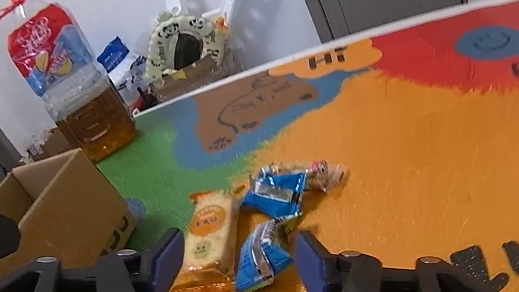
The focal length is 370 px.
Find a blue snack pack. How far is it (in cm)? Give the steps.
Location: (260, 257)
Edges: (252, 230), (266, 286)
Span in the image = √((266 − 252)² + (286 − 230)²) = 58 px
Real span ≈ 3.8 cm
Depth = focal length × real span ÷ span in the image = 370 × 3.8 ÷ 58 = 24.2 cm
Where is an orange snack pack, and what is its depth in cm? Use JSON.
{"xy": [206, 248], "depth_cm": 25.5}
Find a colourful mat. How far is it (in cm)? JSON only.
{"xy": [424, 139], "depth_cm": 27.6}
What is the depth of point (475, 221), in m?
0.196
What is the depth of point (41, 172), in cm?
34.9
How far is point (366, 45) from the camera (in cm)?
45.1
